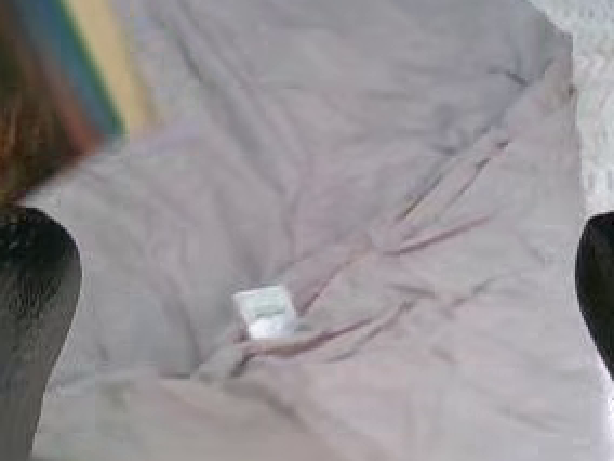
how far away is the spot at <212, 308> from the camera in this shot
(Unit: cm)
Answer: about 53.8 centimetres
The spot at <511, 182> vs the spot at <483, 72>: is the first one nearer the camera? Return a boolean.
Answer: true
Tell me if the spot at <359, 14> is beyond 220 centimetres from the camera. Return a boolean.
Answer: false
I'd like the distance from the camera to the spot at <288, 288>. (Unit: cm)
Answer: about 53.2 centimetres
